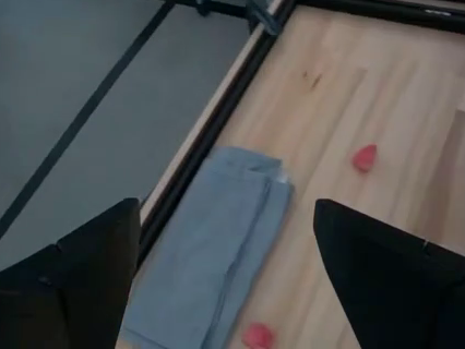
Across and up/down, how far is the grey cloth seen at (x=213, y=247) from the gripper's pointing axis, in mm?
right: 9 millimeters; down: 178 millimeters
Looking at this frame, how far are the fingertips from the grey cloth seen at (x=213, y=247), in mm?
303 millimeters
